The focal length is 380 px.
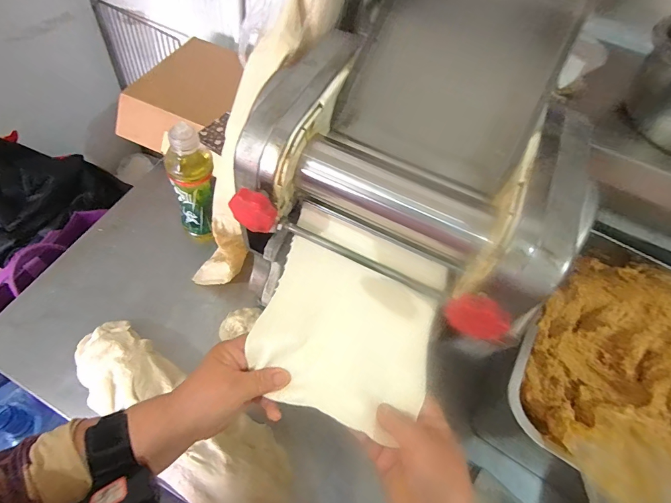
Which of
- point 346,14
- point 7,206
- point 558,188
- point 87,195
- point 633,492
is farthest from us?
point 87,195

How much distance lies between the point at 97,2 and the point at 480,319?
1263mm

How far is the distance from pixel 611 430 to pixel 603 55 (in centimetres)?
45.2

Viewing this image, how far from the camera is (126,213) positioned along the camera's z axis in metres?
0.665

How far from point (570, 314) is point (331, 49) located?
0.435 m

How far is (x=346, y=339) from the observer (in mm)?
379

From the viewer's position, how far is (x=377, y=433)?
34.3cm

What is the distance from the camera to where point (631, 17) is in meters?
0.620

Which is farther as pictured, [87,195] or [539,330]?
[87,195]

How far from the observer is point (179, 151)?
20.00 inches

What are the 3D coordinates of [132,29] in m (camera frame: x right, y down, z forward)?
(-0.592, -0.645, 1.035)

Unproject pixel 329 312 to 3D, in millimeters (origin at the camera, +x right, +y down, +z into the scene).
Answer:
(-8, 62, 384)

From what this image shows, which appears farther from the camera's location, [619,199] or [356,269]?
[619,199]

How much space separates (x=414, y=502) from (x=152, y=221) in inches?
23.26

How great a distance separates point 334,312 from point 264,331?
73 mm

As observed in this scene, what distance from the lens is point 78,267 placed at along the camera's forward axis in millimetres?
600

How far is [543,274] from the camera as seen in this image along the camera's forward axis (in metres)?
0.307

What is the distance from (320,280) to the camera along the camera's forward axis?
0.393 metres

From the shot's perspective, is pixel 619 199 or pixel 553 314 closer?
pixel 553 314

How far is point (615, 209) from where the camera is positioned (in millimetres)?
916

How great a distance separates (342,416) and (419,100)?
1.090 ft

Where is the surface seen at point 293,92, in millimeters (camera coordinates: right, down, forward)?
(-41, -150, 354)

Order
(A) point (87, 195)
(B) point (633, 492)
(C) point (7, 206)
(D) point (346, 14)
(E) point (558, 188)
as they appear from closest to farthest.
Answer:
(E) point (558, 188)
(B) point (633, 492)
(D) point (346, 14)
(C) point (7, 206)
(A) point (87, 195)
